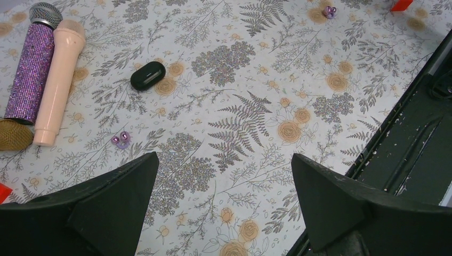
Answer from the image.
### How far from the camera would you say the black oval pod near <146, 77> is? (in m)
~0.400 m

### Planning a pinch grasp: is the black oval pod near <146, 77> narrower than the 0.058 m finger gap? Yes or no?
Yes

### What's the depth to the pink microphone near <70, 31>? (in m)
~0.403 m

